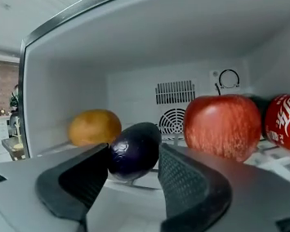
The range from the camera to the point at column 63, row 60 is 160 millimeters.
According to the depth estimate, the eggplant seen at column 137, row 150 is 109 millimeters from the camera.
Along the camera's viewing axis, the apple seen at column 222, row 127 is 93 millimeters out.
